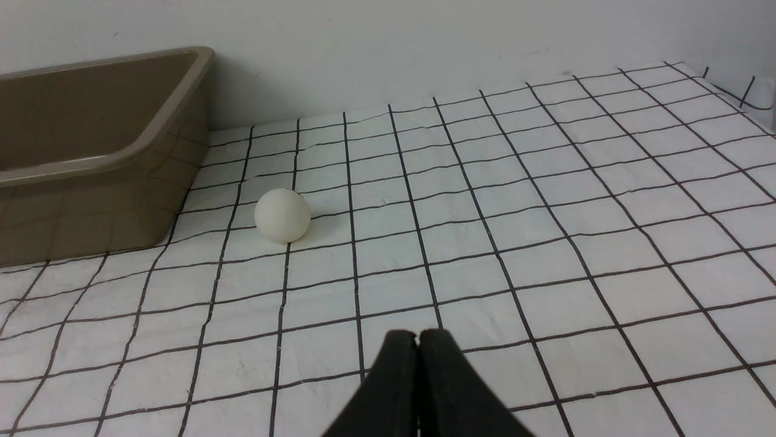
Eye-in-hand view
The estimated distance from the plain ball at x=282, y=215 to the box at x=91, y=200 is 13 cm.
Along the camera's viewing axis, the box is 39 cm out.
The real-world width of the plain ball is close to 4 cm.
